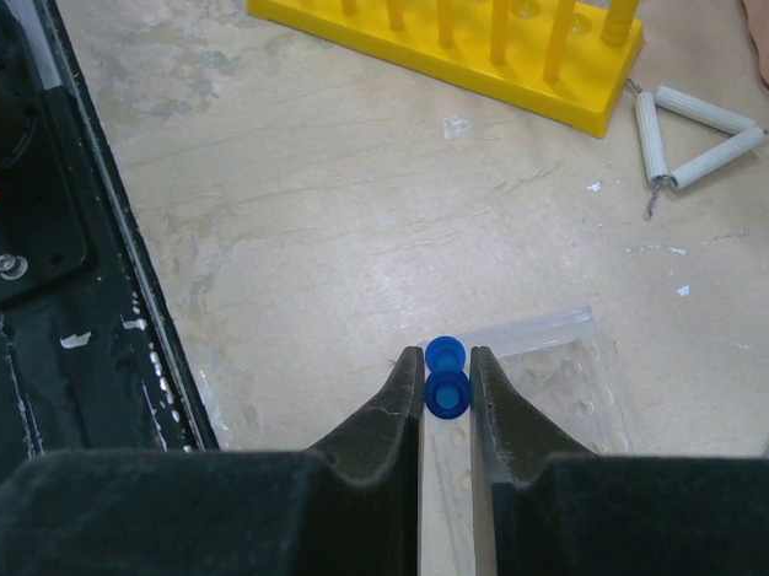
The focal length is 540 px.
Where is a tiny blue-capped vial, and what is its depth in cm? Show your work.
Position in the image: (446, 353)
Opposite edges: (425, 355), (464, 352)
Apparent size = sqrt((464 - 425)**2 + (355 - 352)**2) = 39 px
Physical size ~ 1.0 cm
Distance from the camera = focal length * physical size / apparent size = 540 * 1.0 / 39 = 13.8 cm
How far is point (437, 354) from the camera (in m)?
0.140
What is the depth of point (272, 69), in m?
0.320
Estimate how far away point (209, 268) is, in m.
0.274
